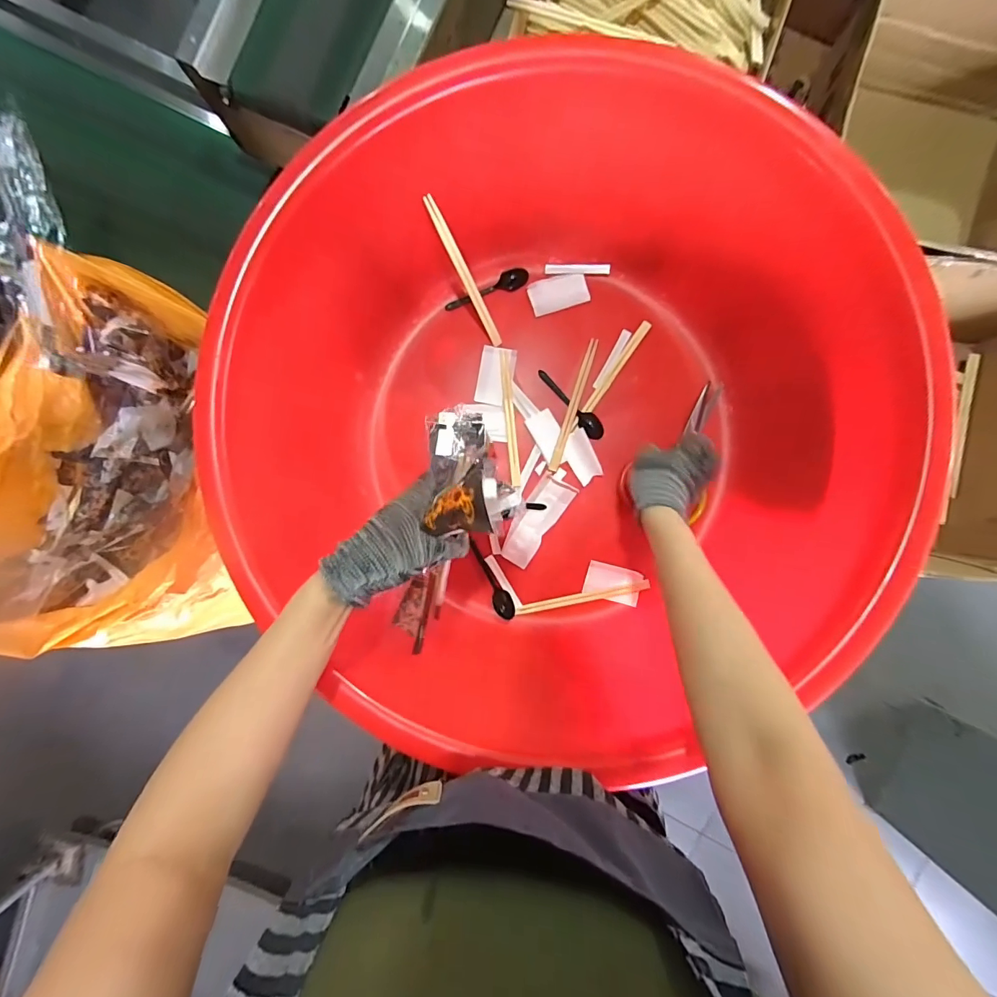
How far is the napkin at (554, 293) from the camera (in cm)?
60.7
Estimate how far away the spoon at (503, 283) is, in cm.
60.9
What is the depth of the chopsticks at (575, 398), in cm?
60.3
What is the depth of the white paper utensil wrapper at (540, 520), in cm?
60.3
